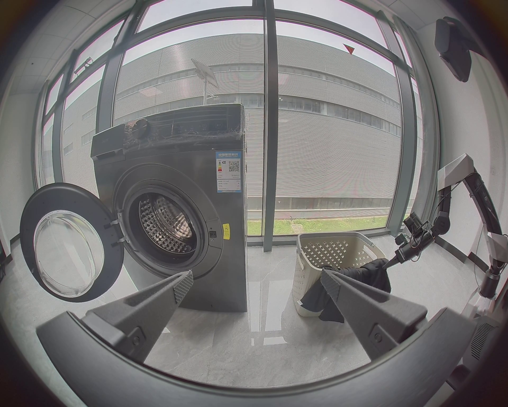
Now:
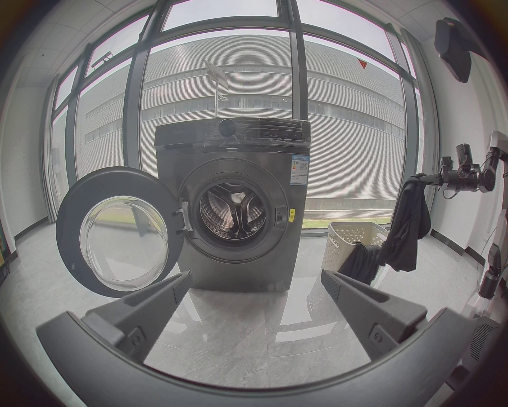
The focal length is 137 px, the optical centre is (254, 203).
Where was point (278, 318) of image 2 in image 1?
[226, 343]
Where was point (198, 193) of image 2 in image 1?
[127, 203]
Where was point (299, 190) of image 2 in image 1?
[231, 199]
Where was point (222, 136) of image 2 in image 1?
[137, 140]
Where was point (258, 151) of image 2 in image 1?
[173, 152]
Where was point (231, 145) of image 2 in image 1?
[147, 149]
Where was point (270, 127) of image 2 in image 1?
[186, 120]
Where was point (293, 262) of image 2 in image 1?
[242, 284]
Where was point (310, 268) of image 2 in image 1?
[281, 284]
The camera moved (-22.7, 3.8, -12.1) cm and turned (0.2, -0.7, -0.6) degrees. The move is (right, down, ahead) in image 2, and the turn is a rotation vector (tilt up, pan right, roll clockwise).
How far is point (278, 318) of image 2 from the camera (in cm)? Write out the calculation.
Same point in image 1: (226, 343)
Lens distortion: too large to triangulate
Depth by eye ≈ 53.2 cm
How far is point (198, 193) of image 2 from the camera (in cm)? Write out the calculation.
Same point in image 1: (127, 203)
Lens distortion: too large to triangulate
Depth by eye ≈ 50.2 cm
